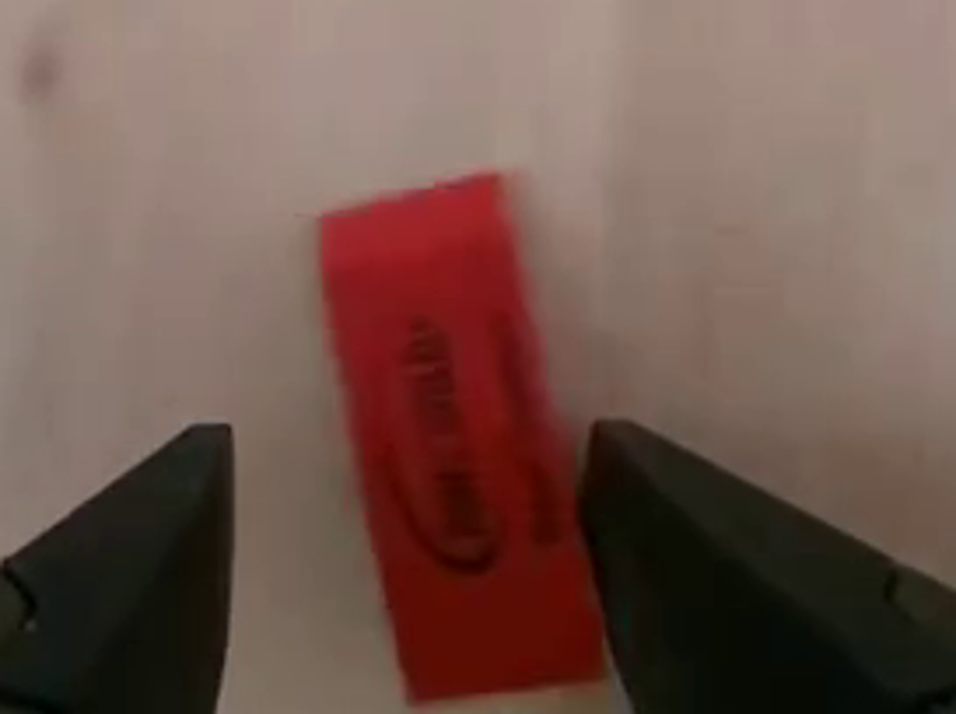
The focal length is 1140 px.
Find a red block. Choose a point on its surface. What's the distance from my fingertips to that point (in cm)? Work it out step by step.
Where the fingertips would meet: at (428, 473), depth ≈ 10.9 cm
Red block: at (456, 439), depth ≈ 10.8 cm
Forward = object depth - fingertip depth = 10.8 - 10.9 = -0.1 cm
Right of the fingertips ≈ 0.3 cm
Down from the fingertips ≈ -0.3 cm
Straight-line distance = √(forward² + right² + down²) = √((-0.1)² + 0.3² + (-0.3)²) = 0.4 cm
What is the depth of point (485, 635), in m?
0.11
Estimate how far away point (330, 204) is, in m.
0.12
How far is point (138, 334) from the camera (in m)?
0.12
